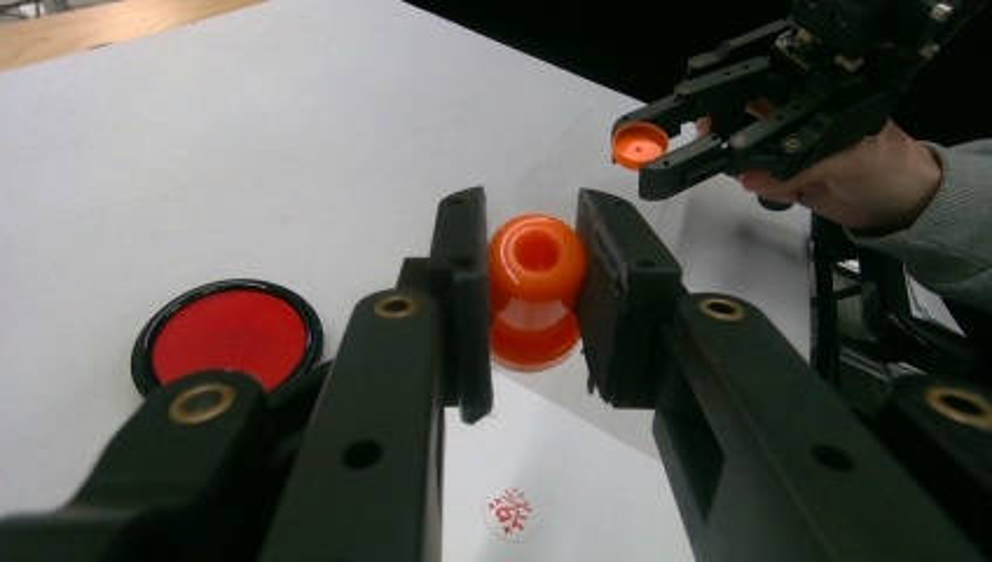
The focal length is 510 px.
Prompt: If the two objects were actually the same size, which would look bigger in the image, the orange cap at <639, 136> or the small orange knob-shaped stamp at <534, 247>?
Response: the small orange knob-shaped stamp

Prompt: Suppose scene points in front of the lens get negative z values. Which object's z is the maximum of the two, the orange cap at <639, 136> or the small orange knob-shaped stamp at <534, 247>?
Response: the small orange knob-shaped stamp

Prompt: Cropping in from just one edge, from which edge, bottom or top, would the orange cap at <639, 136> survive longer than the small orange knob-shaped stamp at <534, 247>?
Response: bottom

